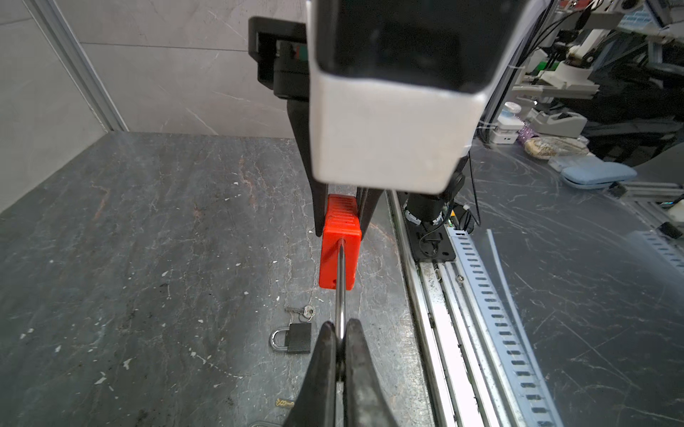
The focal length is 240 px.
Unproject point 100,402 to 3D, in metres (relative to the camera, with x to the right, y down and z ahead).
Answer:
(-0.258, 0.201, 0.257)

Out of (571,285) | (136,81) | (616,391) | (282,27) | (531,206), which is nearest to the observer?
(282,27)

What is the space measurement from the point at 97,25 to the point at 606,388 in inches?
41.92

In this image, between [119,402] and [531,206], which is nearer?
[119,402]

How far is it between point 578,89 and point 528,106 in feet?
1.368

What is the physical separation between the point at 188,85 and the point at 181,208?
0.350m

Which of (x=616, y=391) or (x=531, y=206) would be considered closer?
(x=616, y=391)

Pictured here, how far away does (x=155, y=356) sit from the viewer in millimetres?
288

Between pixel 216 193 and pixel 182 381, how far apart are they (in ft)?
1.017

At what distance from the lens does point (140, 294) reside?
1.108 ft

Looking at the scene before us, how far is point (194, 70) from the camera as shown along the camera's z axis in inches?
23.58

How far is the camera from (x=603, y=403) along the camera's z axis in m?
0.275

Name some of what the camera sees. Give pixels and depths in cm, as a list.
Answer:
- black padlock [296,338]: 29.9 cm
- small silver key [303,310]: 33.2 cm

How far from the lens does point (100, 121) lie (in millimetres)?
624

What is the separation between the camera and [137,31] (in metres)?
0.544

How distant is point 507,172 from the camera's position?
581mm

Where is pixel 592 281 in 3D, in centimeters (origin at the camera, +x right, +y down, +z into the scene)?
(40.2, 11.9, 38.3)

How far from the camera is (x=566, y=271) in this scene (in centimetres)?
39.5
